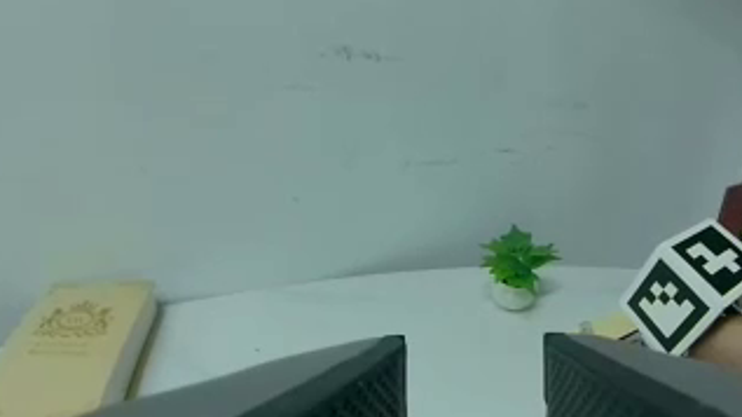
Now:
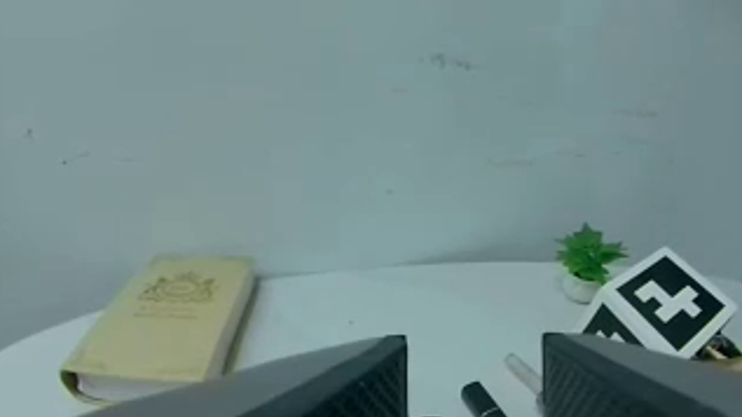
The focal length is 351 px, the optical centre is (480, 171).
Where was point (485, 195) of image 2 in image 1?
[404, 200]
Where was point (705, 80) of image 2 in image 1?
[638, 72]
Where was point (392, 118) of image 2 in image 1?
[293, 120]
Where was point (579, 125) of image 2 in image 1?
[504, 121]
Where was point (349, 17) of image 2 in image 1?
[242, 9]
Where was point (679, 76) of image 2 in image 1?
[611, 68]
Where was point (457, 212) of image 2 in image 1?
[374, 219]
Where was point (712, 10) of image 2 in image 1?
[645, 1]
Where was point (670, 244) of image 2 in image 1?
[607, 239]
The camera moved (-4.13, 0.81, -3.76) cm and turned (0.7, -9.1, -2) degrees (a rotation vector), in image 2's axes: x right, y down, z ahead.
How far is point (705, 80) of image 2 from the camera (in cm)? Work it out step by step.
Same point in image 1: (638, 72)
Lens distortion: too large to triangulate
Depth by eye: about 77.0 cm
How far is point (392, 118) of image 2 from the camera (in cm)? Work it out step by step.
Same point in image 1: (293, 120)
Lens distortion: too large to triangulate
Depth by eye: about 47.9 cm
